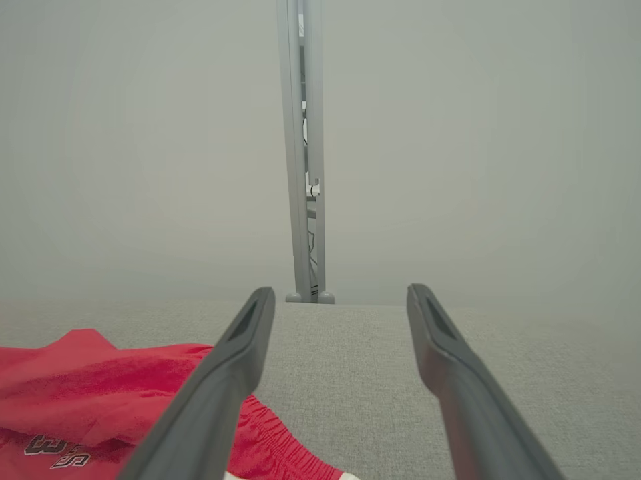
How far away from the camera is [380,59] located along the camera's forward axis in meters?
0.618

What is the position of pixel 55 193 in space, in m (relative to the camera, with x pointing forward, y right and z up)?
(0.751, -0.584, 0.102)

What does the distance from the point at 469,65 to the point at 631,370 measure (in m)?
0.540

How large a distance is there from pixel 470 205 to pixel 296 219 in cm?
36.3

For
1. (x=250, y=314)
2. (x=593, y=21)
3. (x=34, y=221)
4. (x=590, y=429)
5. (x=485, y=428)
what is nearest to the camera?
(x=485, y=428)

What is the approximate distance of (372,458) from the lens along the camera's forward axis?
21.9cm

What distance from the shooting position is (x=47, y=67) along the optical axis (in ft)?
2.200

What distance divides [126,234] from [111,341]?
18.03 inches

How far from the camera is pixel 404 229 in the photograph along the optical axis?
0.698 m

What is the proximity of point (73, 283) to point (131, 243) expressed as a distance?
204mm

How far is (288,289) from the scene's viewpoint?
2.518 ft

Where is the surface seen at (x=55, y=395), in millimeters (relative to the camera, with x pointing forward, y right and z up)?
(239, -197, -115)

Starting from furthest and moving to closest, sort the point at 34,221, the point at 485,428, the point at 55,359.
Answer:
1. the point at 34,221
2. the point at 55,359
3. the point at 485,428

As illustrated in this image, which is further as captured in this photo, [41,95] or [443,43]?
[41,95]

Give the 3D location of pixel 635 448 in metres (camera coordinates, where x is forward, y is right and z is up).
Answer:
(0.221, 0.243, -0.161)

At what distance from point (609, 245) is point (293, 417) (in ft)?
2.474

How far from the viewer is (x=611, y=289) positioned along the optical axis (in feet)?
2.210

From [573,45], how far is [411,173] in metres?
0.351

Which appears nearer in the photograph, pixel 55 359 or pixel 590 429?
pixel 590 429

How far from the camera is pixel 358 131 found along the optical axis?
65.8cm

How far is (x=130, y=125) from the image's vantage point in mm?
694

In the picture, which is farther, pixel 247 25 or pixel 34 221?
pixel 34 221

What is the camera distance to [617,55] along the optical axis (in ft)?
1.847
